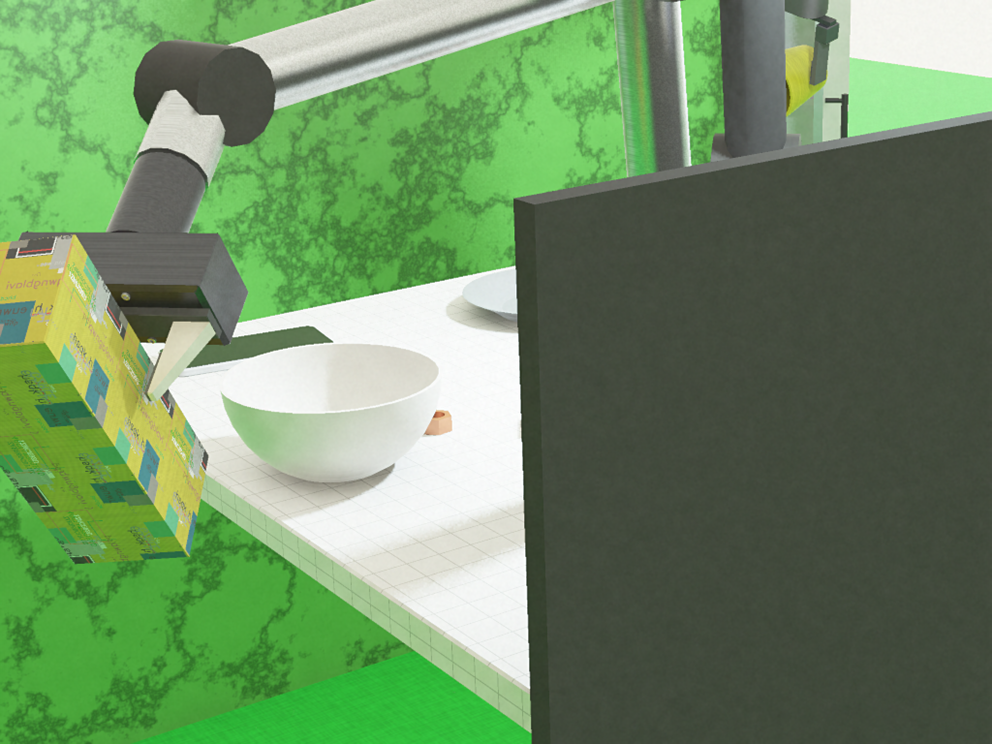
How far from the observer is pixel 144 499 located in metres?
0.995

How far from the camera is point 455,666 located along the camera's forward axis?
3.761 feet

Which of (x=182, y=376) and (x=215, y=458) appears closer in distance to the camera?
(x=215, y=458)

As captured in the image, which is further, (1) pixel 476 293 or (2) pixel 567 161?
(2) pixel 567 161

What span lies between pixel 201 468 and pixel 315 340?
67.6cm

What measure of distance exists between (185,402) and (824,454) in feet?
2.255

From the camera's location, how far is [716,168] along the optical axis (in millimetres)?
1015

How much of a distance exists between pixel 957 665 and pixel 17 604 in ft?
4.097

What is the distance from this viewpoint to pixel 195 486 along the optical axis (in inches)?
41.72

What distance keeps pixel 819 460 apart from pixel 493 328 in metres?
0.710

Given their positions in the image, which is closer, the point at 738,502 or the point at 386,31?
the point at 738,502

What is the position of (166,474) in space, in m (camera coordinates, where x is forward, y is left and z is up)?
(1.019, 0.187, -0.058)

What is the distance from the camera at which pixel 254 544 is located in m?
2.281

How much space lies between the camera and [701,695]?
3.625ft

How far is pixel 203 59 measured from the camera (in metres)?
1.096

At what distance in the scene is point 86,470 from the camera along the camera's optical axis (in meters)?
0.976

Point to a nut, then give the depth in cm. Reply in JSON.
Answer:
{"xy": [440, 423], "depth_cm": 149.7}

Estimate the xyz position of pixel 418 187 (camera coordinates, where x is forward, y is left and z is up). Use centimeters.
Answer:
(228.6, 9.9, 23.5)
